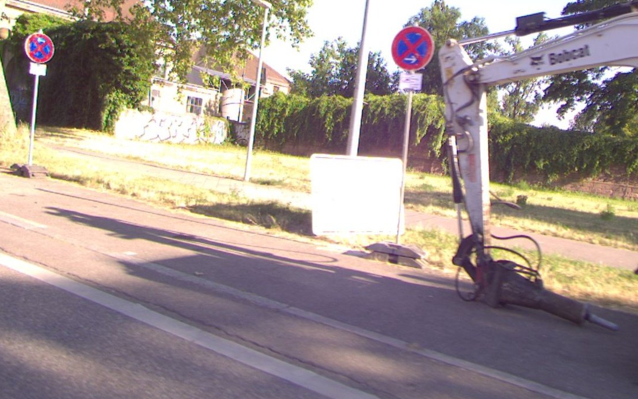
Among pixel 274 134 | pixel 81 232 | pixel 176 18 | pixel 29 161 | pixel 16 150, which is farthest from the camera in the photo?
pixel 274 134

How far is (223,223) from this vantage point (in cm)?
948

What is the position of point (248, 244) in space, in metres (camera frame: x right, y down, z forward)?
(-0.95, 0.59, 8.10)

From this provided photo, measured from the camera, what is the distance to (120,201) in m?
10.9

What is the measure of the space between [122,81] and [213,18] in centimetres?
1080

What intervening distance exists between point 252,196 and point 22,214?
16.3 ft

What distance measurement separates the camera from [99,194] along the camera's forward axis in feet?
37.5

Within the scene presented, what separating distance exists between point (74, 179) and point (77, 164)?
2.21m

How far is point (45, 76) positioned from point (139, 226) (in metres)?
27.3

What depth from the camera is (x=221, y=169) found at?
18.4 meters

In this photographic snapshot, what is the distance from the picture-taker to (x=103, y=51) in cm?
2875

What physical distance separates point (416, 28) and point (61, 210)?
239 inches

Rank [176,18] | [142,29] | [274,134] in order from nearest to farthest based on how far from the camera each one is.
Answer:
[176,18] → [142,29] → [274,134]

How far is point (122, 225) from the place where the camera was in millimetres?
8769

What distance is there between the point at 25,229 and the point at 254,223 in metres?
3.20

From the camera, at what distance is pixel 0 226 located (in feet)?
26.3

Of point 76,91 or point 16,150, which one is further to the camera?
point 76,91

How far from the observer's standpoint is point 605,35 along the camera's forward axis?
5.16m

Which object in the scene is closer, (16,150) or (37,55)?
(37,55)

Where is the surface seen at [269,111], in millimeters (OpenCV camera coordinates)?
(-3191, -5694, 38769)

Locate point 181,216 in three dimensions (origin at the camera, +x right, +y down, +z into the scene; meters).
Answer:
(-2.24, 0.27, 9.84)

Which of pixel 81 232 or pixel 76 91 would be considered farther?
pixel 76 91

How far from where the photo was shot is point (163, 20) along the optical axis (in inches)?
901
